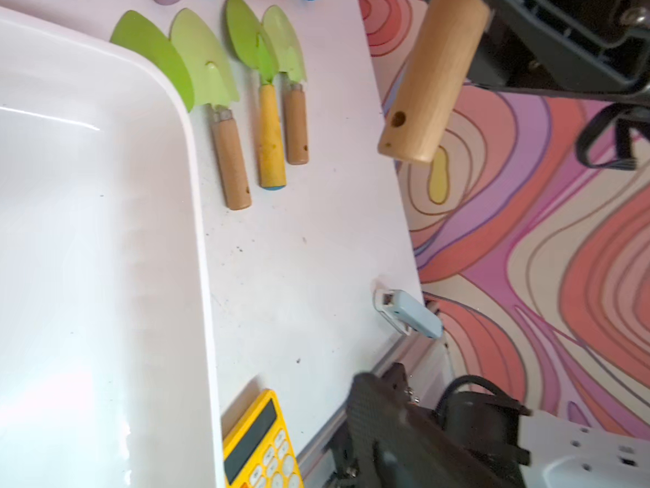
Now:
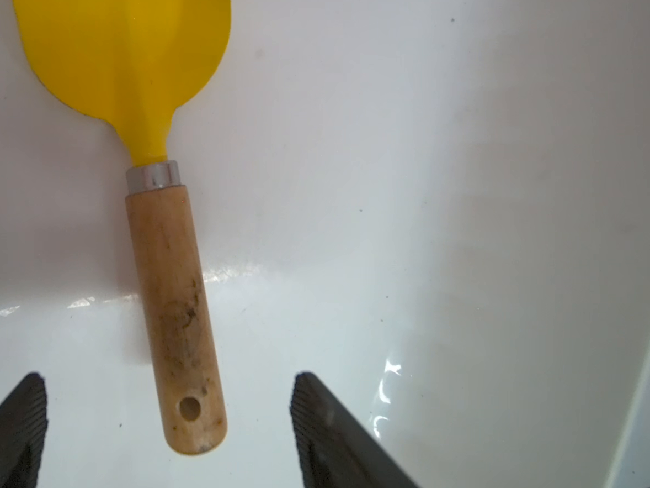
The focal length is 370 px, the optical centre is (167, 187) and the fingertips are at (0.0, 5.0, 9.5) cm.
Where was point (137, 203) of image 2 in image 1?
out of view
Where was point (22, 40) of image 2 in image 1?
out of view
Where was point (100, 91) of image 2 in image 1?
out of view
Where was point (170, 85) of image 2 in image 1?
out of view
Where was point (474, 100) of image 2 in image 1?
[127, 238]
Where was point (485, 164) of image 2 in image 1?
[141, 275]
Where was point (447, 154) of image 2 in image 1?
[121, 274]
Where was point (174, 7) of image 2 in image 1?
out of view
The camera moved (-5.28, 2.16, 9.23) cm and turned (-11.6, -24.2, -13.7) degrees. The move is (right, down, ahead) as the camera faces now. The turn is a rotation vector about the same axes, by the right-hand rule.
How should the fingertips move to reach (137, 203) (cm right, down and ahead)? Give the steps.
Match in image 1: out of view, so can't triangulate
Depth by eye ≈ 12.0 cm
Right of the camera = (x − centre x) × depth ÷ focal length = (137 − 167) × 12.0 ÷ 370 = -1.0 cm
Down from the camera = (y − centre y) × depth ÷ focal length = (203 − 187) × 12.0 ÷ 370 = 0.5 cm
From the fingertips = (right, down, depth) − fingertips = (-1.0, 0.5, 12.0) − (0.0, 5.0, 9.5) = (-1.0, -4.5, 2.5) cm
Between the fingers? no
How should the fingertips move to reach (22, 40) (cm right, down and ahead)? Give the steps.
Match in image 1: out of view, so can't triangulate
Depth by eye ≈ 11.5 cm
Right of the camera ≈ -4.5 cm
Down from the camera ≈ -4.3 cm
From the fingertips = (right, down, depth) − fingertips = (-4.5, -4.3, 11.5) − (0.0, 5.0, 9.5) = (-4.5, -9.3, 2.0) cm
Between the fingers? no
